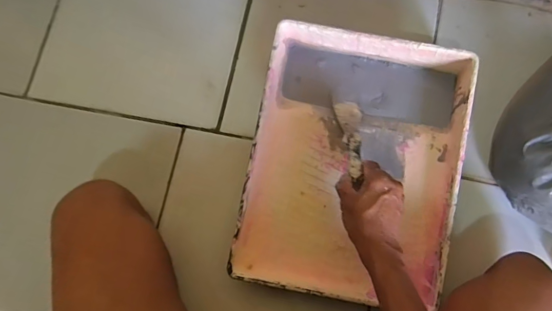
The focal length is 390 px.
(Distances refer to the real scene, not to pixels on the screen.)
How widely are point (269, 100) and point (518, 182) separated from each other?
35.3cm

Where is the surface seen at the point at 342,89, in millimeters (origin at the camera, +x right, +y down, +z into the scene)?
(103, -99, 578)

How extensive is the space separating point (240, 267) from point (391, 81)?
34.5 centimetres

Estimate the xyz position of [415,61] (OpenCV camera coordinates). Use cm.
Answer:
(20.5, -13.6, 53.9)

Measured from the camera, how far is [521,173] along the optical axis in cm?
46.7

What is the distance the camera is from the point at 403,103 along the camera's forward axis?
557 mm

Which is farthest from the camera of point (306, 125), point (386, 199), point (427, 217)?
point (306, 125)

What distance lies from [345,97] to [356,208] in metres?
0.210

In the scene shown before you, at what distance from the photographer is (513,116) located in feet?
1.690

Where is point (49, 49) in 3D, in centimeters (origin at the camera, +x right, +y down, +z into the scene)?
(-35.4, -17.0, 69.6)

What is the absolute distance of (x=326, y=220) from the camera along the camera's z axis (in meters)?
0.540

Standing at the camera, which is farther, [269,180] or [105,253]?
[269,180]

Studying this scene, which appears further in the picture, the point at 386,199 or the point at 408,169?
the point at 408,169

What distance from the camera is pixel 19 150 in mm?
677

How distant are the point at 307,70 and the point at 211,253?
0.310 m

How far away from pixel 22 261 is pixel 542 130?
754mm

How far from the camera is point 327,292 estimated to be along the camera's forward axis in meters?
0.498

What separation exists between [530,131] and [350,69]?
0.272 m

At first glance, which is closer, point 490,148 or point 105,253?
point 105,253

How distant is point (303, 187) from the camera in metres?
0.553

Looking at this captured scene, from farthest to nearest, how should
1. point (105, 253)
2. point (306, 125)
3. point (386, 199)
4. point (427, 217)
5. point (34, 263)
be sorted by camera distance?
1. point (34, 263)
2. point (306, 125)
3. point (427, 217)
4. point (105, 253)
5. point (386, 199)

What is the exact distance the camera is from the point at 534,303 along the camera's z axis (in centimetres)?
38.6

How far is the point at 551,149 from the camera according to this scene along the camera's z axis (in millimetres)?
446
